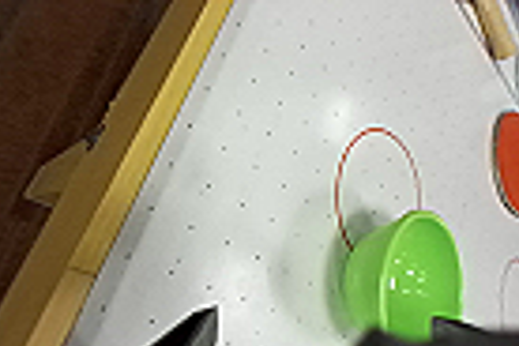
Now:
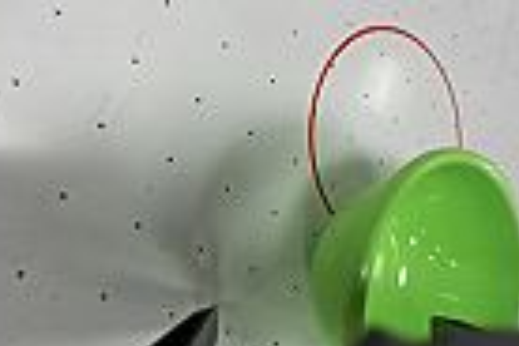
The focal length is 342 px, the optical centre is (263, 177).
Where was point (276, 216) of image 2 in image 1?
[321, 249]
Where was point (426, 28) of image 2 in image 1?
[396, 126]
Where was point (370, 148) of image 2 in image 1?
[368, 204]
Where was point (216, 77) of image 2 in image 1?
[290, 171]
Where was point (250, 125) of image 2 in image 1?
[307, 197]
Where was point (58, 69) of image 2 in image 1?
[223, 176]
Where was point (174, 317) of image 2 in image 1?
[274, 311]
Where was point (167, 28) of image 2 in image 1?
[268, 147]
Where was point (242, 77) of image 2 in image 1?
[302, 169]
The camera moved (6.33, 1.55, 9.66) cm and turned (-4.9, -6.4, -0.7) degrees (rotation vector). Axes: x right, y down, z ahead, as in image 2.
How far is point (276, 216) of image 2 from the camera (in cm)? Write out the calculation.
In image 1: (321, 249)
Lens distortion: small
Without the rotation = (321, 249) rotated by (4.9, 6.4, 0.7) degrees = (359, 221)
Disparity in x = 359 − 276 = 83 px
Pixels from centre = 359 − 263 = 96 px
Depth = (focal length × move right − pixels from centre × move ahead) / disparity = (342 × 6.33 − 96 × 9.66) / 83 = (2164.86 − 927.36) / 83 = 1237.5 / 83 = 14.9 cm
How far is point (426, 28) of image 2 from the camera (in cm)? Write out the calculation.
In image 1: (396, 126)
Lens distortion: small
Without the rotation = (396, 126) rotated by (4.9, 6.4, 0.7) degrees = (446, 94)
Disparity in y = 94 − 28 = 66 px
Pixels from centre = 94 − 177 = -83 px
Depth = (focal length × move down − pixels from centre × move ahead) / disparity = (342 × 1.55 − (-83) × 9.66) / 66 = (530.1 − (-801.78)) / 66 = 1331.88 / 66 = 20.2 cm
